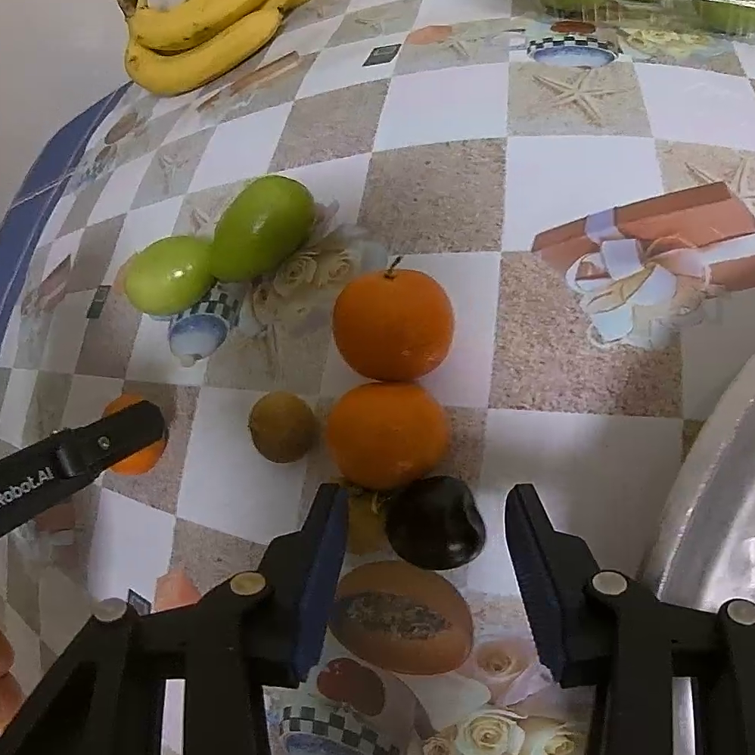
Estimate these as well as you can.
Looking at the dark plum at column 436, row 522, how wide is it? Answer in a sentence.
The width across the dark plum at column 436, row 522 works out to 28mm.
